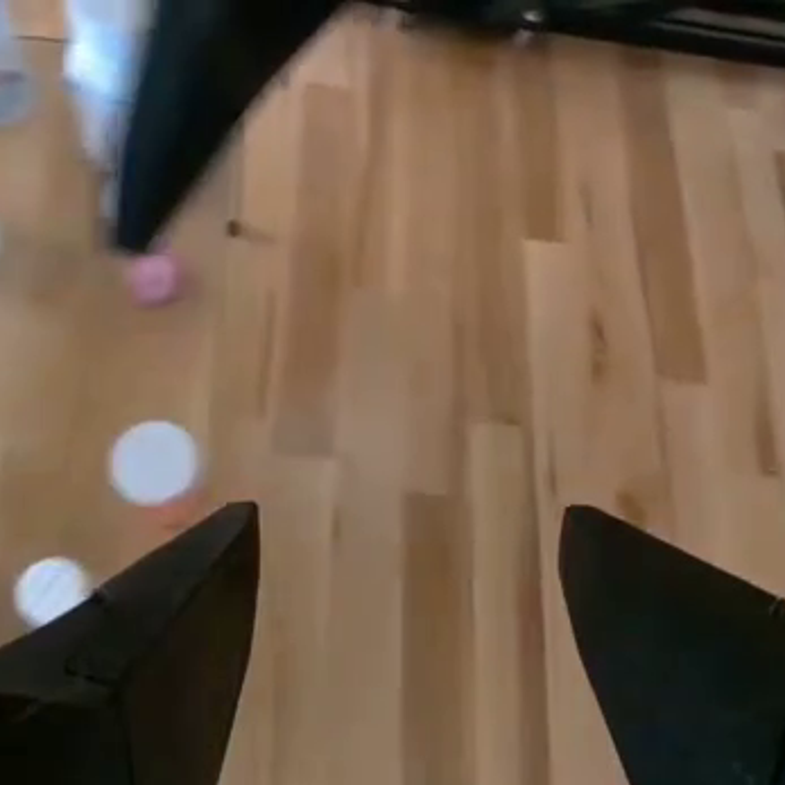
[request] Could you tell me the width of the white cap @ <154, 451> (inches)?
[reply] approximately 1.1 in
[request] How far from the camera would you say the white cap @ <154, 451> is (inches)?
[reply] approximately 9.1 in
